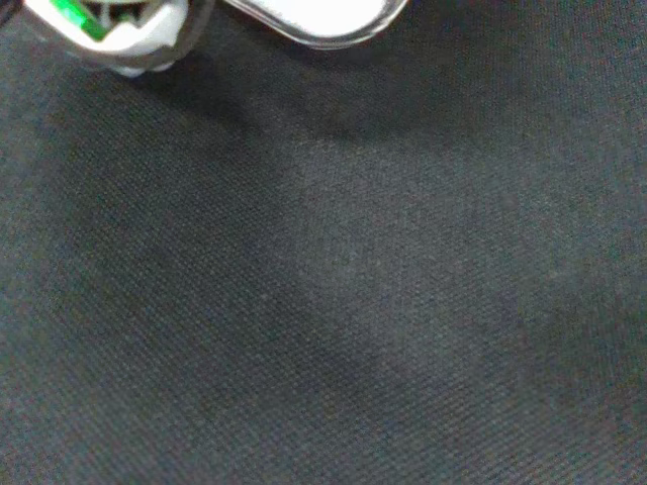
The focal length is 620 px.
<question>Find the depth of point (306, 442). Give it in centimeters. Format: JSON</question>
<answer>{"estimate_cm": 8.3}</answer>
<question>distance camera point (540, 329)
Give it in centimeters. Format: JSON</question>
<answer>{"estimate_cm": 9.5}</answer>
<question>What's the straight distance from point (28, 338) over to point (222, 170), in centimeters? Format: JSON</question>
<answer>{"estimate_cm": 4.0}</answer>
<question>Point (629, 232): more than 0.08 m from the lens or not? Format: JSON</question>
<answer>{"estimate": true}</answer>
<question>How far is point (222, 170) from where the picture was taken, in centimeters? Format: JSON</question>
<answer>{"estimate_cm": 10.7}</answer>
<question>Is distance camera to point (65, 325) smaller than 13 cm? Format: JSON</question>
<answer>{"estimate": true}</answer>
